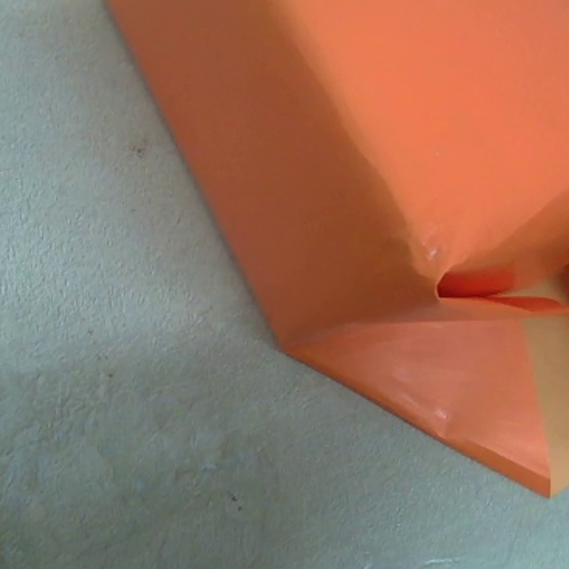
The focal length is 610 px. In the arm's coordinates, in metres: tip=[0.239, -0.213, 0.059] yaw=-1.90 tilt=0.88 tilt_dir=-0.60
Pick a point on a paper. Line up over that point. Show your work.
Paper: at (430, 81)
Where the gripper would land: (209, 504)
Gap right in the image ≈ 0.016 m
Gap up in the image ≈ 0.061 m
Image right, in the arm's axes = (cos(yaw), sin(yaw)) = (cos(-1.90), sin(-1.90)) = (-0.323, -0.946)
Image up, in the arm's axes = (-sin(yaw), cos(yaw)) = (0.946, -0.323)
Move = gap right × image right + gap up × image up = 0.016 × (-0.323, -0.946) + 0.061 × (0.946, -0.323) = (0.053, -0.035) m
Target = tip + move = (0.239, -0.213) + (0.053, -0.035) = (0.292, -0.248) m
Length of the move = √(0.053² + (-0.035)²) = 0.064 m
Lined up to begin with (within 0.02 m)? 0.064 ≥ 0.02, so no
